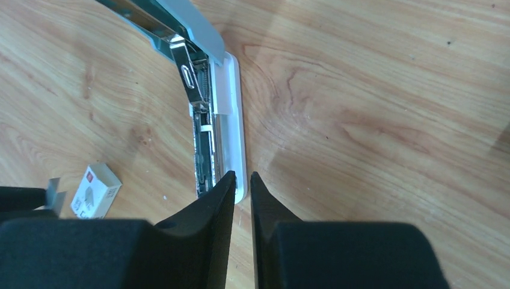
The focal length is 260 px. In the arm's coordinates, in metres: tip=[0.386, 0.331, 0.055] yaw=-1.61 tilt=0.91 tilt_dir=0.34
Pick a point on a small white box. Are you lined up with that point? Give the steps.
Small white box: pixel (100, 185)
Spot straight below the gripper: (264, 169)
Error right in the picture ≈ -0.151 m
Error up in the picture ≈ -0.021 m
Picture right, in the arm's axes = (cos(yaw), sin(yaw)) = (cos(-1.61), sin(-1.61)) = (-0.039, -0.999)
Picture up, in the arm's axes = (-sin(yaw), cos(yaw)) = (0.999, -0.039)
Move = error right · picture right + error up · picture up = -0.151 · (-0.039, -0.999) + (-0.021) · (0.999, -0.039) = (-0.015, 0.152) m
Goal = tip + move = (0.386, 0.331) + (-0.015, 0.152) = (0.371, 0.483) m
Distance to move = √((-0.015)² + 0.152²) = 0.153 m
Lined up (within 0.02 m)? 0.153 ≥ 0.02, so no
